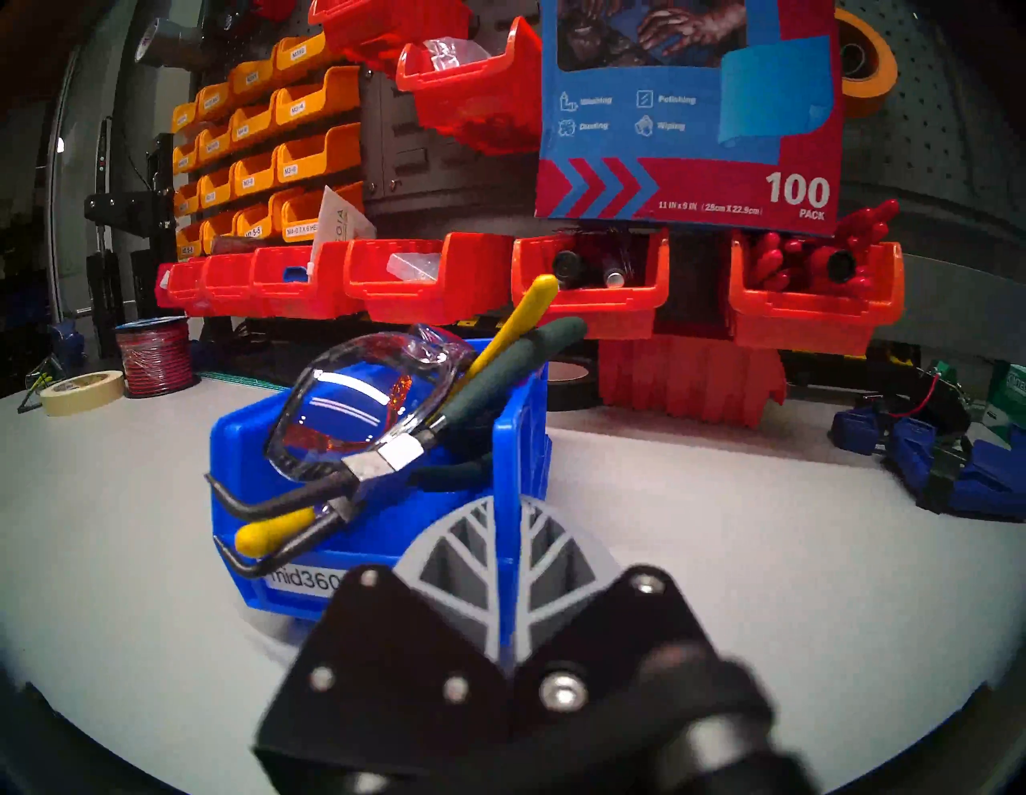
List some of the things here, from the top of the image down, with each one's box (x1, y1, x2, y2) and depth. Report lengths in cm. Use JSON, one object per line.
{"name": "red plastic bin", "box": [308, 0, 473, 77], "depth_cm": 29.7}
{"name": "blue and red box", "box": [536, 0, 844, 235], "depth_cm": 18.8}
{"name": "red plastic bin", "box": [396, 17, 542, 155], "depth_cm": 27.8}
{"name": "orange plastic bin", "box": [275, 66, 360, 127], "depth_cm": 41.7}
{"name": "orange plastic bin", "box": [275, 123, 361, 184], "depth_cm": 43.6}
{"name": "red plastic bin", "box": [512, 230, 669, 340], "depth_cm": 25.2}
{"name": "red plastic bin", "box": [318, 232, 513, 325], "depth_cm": 33.5}
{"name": "red plastic bin", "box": [726, 232, 905, 355], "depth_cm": 22.3}
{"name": "red plastic bin", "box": [252, 241, 364, 320], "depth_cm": 35.3}
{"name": "red plastic bin", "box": [201, 253, 266, 317], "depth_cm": 43.2}
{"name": "red plastic bin", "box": [167, 257, 211, 317], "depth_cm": 44.1}
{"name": "red wire spool", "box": [115, 317, 196, 398], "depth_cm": 40.4}
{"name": "red plastic bin", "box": [599, 335, 786, 428], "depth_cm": 31.0}
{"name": "black tape roll", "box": [547, 356, 601, 412], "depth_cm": 35.9}

